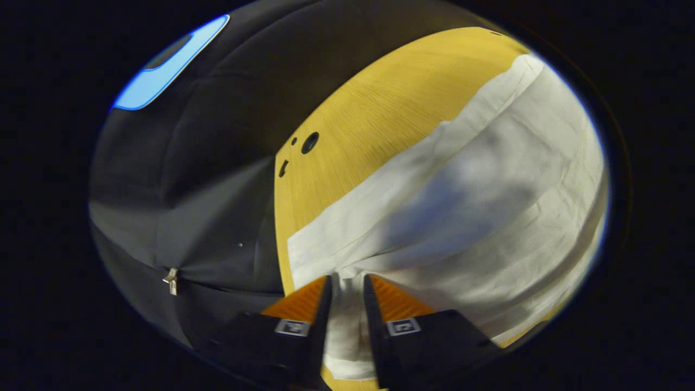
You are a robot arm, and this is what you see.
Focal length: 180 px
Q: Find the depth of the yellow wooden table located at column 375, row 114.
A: It's 0.231 metres away.
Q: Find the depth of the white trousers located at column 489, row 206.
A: It's 0.087 metres away.
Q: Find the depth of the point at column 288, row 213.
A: It's 0.302 metres away.
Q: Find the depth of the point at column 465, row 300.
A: It's 0.075 metres away.
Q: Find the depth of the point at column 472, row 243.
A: It's 0.090 metres away.
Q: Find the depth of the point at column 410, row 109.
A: It's 0.187 metres away.
